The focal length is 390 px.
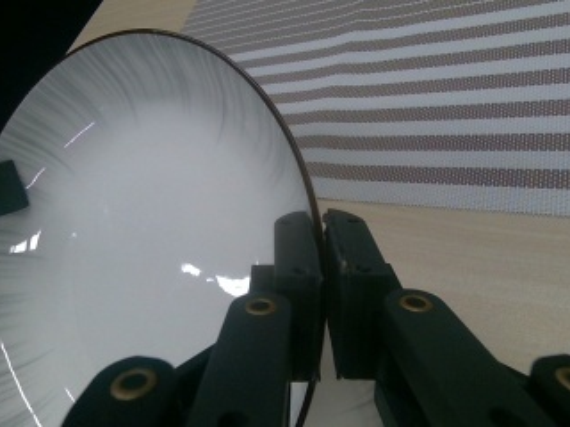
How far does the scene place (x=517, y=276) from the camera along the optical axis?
183 mm

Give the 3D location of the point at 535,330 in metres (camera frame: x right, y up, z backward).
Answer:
(0.110, -0.051, -0.170)

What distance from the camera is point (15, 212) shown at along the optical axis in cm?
18.8

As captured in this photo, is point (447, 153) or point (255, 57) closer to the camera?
point (447, 153)

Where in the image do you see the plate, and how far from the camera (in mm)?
(136, 221), 181 mm

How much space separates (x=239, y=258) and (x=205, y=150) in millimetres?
49

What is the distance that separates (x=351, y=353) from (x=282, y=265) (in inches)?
0.86

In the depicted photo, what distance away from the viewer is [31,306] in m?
0.187

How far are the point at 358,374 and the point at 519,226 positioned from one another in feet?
0.512

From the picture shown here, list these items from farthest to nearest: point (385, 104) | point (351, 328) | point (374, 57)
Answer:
point (374, 57) > point (385, 104) > point (351, 328)

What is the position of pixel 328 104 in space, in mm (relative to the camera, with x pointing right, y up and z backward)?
(32, 81, -287)

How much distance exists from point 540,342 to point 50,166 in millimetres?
240

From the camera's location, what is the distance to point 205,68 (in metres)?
0.150

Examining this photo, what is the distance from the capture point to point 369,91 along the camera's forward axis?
276 millimetres

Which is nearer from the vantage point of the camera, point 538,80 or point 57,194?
point 57,194

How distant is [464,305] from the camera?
187 millimetres

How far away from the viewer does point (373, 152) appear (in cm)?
25.0

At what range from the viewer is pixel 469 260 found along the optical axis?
0.195 m
